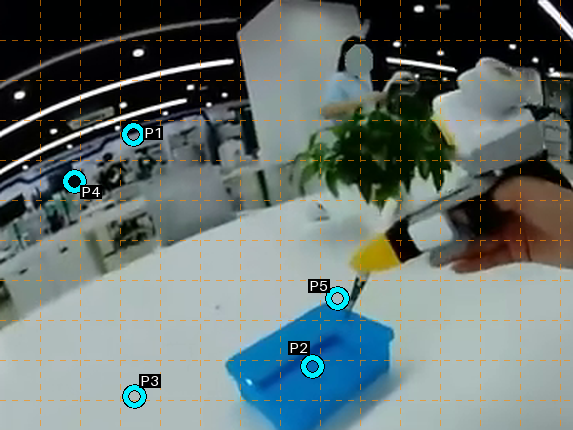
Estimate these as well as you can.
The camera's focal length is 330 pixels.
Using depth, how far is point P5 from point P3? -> 0.36 m
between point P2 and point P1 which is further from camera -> Point P1
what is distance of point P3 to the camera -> 0.39 m
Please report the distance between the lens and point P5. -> 0.54 m
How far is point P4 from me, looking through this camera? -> 4.52 m
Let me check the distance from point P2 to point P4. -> 5.40 m
